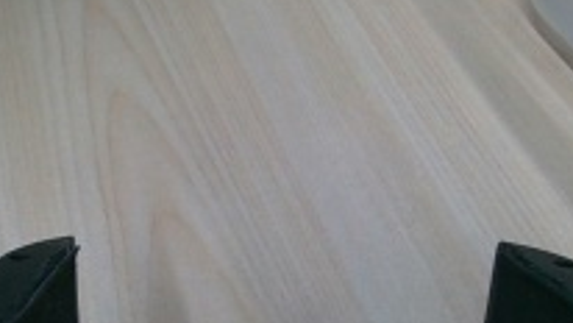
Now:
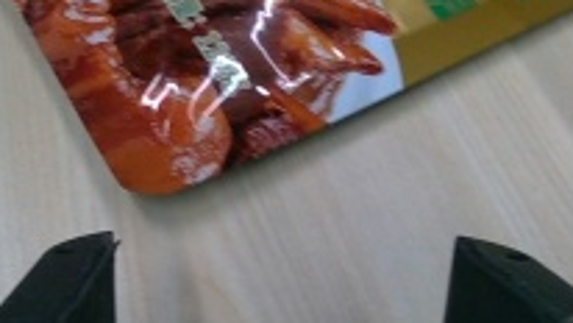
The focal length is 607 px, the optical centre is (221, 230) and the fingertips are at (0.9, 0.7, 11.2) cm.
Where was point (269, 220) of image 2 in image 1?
[241, 205]
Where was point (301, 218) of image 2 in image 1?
[269, 202]
